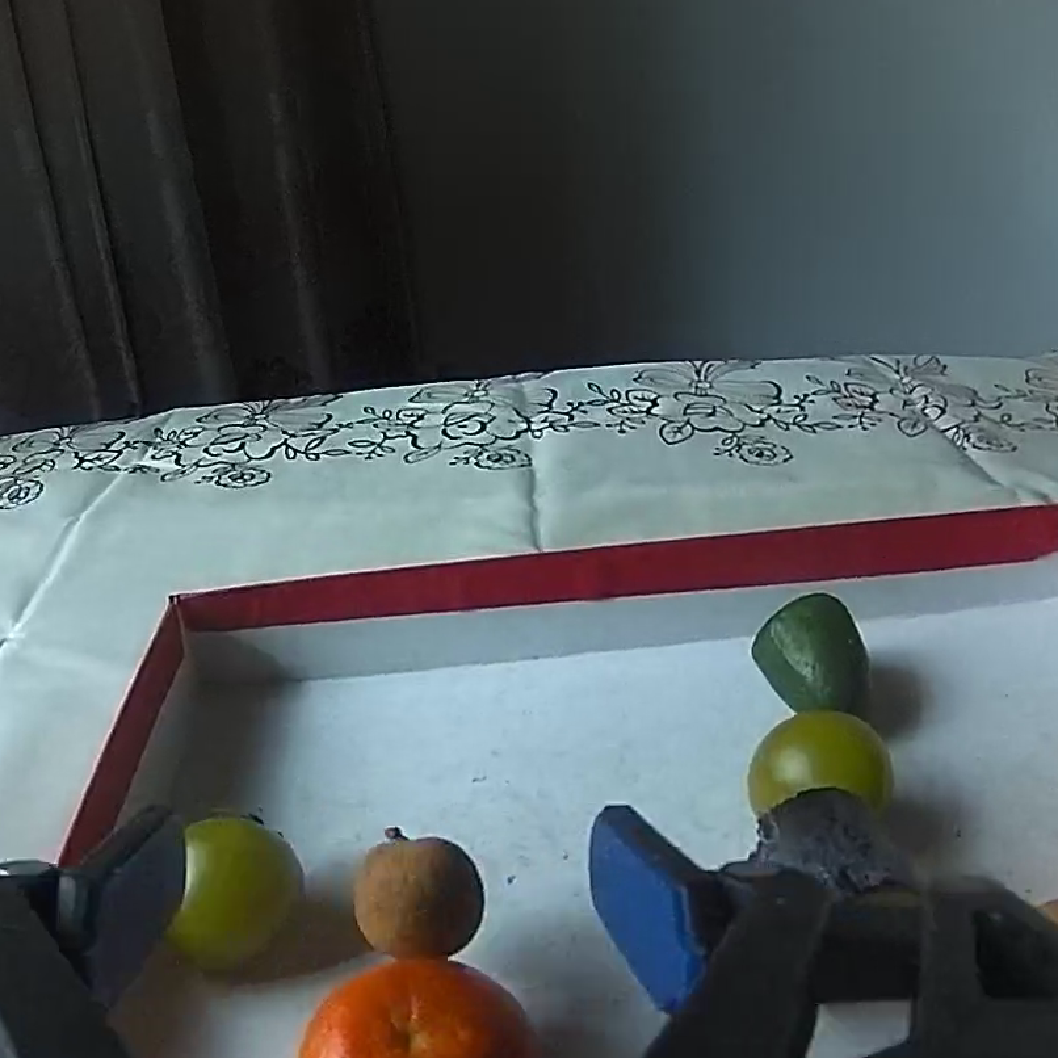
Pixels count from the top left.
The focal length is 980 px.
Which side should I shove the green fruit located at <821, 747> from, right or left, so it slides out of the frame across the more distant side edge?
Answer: Right
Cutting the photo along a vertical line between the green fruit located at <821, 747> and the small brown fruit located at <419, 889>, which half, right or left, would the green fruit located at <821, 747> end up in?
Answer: Right
